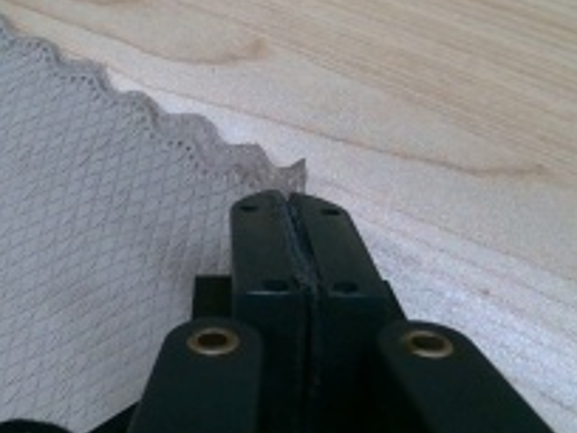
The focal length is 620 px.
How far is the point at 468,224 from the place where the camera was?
12.6cm

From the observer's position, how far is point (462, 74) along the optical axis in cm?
14.0

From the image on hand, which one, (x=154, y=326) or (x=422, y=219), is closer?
(x=154, y=326)

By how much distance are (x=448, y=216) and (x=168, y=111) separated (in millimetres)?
61

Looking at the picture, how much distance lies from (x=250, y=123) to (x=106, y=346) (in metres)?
0.06

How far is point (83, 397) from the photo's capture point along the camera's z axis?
91mm

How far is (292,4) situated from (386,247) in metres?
0.06

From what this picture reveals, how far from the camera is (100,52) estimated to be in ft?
0.46

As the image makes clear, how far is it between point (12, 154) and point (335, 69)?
71mm

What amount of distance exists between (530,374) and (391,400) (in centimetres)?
5.8

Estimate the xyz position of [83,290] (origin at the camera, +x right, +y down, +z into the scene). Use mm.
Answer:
(-33, 12, 97)

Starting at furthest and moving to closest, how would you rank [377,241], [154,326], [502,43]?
1. [502,43]
2. [377,241]
3. [154,326]

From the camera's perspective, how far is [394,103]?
0.14 metres

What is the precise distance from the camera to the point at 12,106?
117mm

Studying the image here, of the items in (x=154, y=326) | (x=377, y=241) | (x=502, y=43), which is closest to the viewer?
(x=154, y=326)

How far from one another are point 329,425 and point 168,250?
1.55 inches

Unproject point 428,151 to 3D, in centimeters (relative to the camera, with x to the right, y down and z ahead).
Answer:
(2.9, -1.4, 13.2)

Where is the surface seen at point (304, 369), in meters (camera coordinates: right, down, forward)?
(0.002, 0.020, 0.080)

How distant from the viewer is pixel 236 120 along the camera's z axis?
133mm

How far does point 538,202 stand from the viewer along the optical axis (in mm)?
128

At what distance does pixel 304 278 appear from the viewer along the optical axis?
82 millimetres

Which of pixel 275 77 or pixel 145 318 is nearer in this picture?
pixel 145 318

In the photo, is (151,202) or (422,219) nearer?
(151,202)
